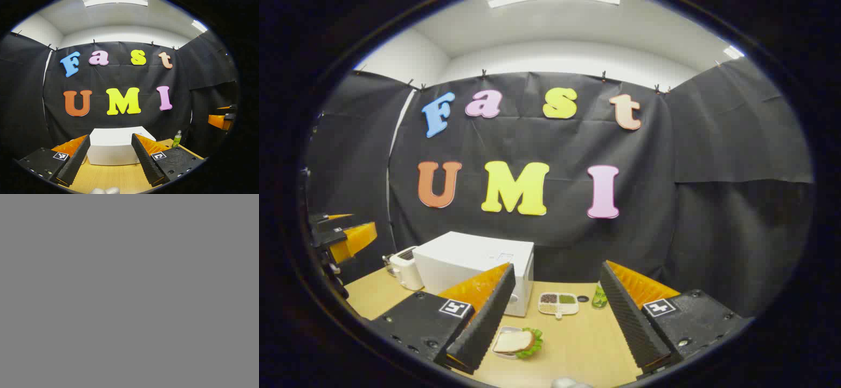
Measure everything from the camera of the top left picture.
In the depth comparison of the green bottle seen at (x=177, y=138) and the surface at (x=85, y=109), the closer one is the green bottle seen at (x=177, y=138).
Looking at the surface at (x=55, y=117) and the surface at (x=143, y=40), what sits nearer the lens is the surface at (x=55, y=117).
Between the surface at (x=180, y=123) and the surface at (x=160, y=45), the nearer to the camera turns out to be the surface at (x=180, y=123).
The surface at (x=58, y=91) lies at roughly 65.0 cm from the camera.
